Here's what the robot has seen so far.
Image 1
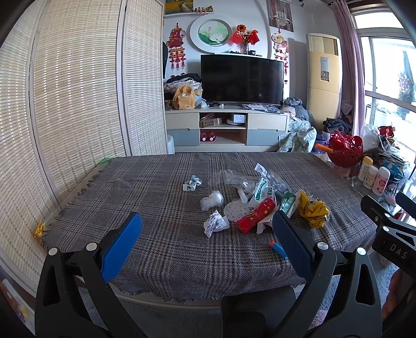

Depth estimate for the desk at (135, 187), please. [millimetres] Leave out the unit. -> 449
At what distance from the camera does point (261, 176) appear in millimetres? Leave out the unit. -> 465
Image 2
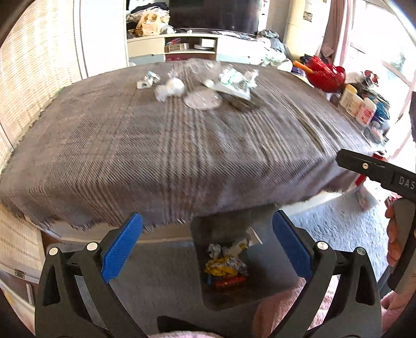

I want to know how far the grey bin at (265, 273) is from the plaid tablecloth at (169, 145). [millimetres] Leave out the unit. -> 442
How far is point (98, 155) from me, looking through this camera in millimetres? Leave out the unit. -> 174
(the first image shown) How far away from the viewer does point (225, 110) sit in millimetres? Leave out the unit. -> 1563
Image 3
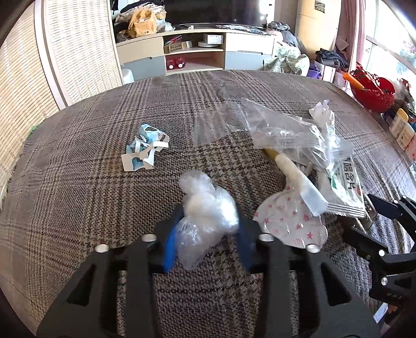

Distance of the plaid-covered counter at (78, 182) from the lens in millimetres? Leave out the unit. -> 139
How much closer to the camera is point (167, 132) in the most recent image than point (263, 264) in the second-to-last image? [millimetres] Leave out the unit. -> 205
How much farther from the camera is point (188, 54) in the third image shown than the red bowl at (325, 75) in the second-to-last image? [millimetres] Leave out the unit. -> 728
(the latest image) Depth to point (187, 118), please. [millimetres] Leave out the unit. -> 203
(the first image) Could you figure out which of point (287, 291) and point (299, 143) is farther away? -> point (299, 143)
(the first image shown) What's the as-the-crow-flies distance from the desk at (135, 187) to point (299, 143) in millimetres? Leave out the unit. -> 1615
